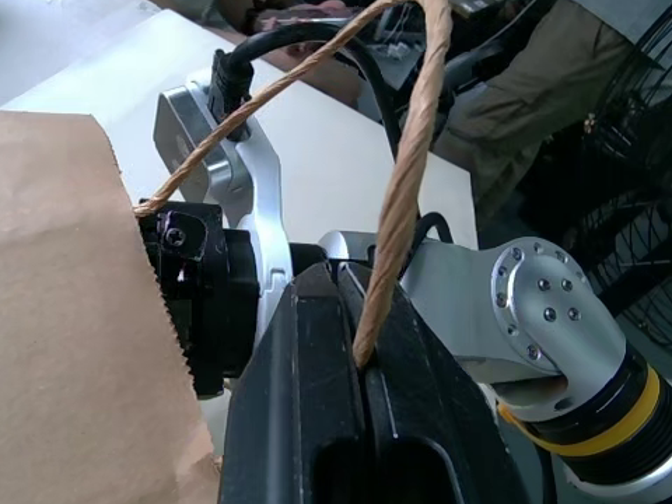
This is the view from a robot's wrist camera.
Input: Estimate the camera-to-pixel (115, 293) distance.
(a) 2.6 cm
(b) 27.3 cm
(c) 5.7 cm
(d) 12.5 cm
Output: d
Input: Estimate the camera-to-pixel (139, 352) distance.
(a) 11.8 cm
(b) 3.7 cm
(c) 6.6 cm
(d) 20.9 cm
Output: a
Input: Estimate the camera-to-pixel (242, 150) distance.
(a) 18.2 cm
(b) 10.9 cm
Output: a
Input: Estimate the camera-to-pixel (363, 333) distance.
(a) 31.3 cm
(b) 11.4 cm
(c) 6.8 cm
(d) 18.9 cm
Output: c
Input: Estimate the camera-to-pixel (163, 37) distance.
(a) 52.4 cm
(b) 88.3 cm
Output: a
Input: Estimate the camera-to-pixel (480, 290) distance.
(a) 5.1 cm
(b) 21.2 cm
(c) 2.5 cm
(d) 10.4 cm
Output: b
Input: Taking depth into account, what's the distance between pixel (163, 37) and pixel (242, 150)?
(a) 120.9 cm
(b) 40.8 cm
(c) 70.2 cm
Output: b
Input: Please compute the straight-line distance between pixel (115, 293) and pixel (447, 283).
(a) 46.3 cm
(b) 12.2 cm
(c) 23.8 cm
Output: b
